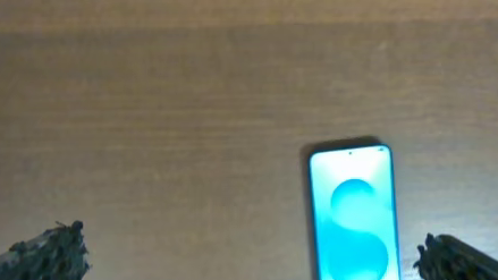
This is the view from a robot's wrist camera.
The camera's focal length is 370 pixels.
What's the along-axis gap between the gripper tips and the phone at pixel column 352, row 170? Tell me briefly. -> 20 centimetres from the fingertips.
How much lateral travel brings the tool tip in line with the phone? Tell me briefly. -> Just about 8 centimetres to the right.
